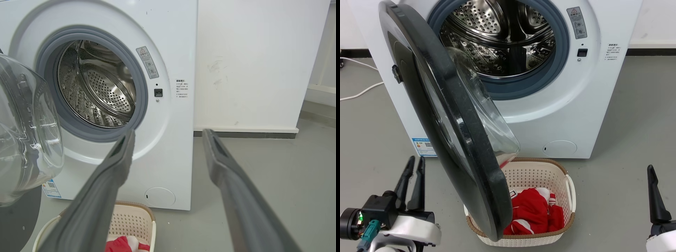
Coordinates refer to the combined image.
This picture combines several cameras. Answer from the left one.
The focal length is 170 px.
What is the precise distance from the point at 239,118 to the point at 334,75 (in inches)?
32.67

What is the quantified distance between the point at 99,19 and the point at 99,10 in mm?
19

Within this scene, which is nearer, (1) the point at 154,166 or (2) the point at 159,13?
(2) the point at 159,13

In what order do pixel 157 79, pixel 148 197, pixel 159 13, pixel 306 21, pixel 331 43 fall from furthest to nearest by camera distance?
pixel 331 43, pixel 306 21, pixel 148 197, pixel 157 79, pixel 159 13

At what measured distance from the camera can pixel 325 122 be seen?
127.9 cm

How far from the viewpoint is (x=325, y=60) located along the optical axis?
46.35 inches

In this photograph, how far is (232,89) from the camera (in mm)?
1011

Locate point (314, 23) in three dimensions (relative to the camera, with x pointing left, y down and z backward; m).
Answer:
(-0.715, -0.502, -0.823)

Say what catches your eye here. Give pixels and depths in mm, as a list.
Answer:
- washing machine (174, 52): 411 mm

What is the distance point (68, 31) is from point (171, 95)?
30.9cm

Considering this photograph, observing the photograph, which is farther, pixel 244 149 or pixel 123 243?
pixel 244 149

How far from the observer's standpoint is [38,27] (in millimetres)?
437

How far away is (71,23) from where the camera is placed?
0.420 m

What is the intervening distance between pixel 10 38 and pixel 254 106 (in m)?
1.122

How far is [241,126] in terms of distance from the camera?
1109mm

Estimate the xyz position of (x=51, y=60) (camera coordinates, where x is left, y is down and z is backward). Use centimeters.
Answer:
(34.0, -19.3, -49.7)

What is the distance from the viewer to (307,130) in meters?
1.203

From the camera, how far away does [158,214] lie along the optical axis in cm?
68.2
